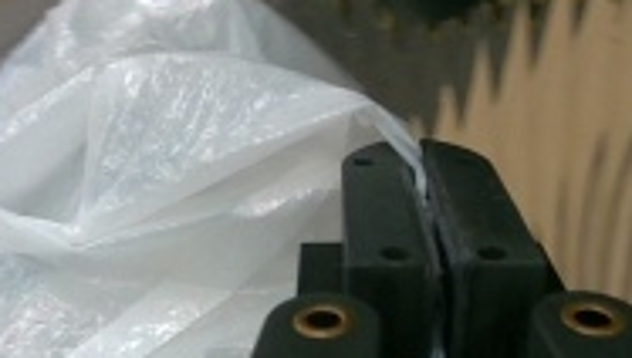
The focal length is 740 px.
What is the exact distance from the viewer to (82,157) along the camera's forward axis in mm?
168

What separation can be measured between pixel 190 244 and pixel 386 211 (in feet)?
0.256

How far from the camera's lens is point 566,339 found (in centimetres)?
6.8

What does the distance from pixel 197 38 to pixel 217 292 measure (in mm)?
63

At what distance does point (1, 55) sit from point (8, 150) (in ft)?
6.260

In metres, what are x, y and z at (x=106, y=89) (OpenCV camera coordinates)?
(-0.046, -0.020, 0.163)

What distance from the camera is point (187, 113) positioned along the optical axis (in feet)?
0.528

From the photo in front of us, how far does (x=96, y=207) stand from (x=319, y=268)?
0.086m

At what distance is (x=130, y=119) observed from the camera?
0.533 feet

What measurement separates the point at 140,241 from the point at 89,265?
0.046 feet

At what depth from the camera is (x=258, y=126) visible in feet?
0.511

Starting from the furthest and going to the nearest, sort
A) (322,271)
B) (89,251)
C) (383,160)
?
(89,251)
(383,160)
(322,271)

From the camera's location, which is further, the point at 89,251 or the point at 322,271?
the point at 89,251

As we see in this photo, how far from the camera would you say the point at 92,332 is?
16.4 centimetres

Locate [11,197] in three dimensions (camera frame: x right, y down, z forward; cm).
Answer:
(-6.9, 0.4, 17.1)

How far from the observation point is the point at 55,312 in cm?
16.7

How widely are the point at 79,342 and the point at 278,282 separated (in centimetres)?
4.5

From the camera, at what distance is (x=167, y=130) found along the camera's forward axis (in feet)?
0.528

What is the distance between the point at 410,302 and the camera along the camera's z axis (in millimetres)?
81

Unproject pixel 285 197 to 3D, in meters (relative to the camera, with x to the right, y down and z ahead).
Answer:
(-0.006, 0.004, 0.153)

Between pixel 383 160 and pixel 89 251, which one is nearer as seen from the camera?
pixel 383 160

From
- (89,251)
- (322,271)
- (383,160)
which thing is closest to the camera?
(322,271)
